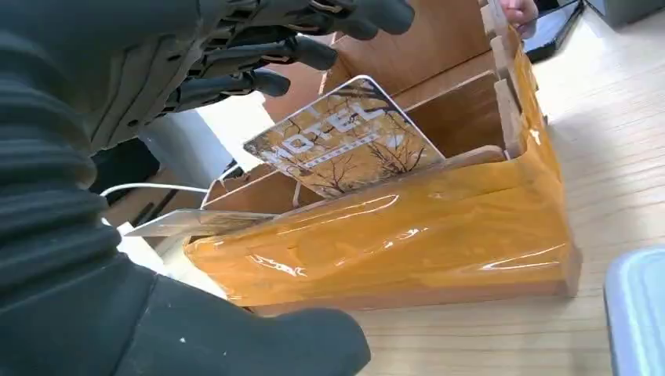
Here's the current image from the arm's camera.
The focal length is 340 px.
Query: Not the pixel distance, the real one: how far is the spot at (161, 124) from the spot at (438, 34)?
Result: Close to 63.6 centimetres.
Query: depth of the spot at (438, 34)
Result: The depth is 20.2 centimetres.
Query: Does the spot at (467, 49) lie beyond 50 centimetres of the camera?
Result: No.
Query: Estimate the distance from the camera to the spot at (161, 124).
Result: Around 67.7 centimetres.
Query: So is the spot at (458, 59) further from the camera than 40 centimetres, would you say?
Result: No.
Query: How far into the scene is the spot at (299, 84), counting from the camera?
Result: Approximately 27.2 centimetres.
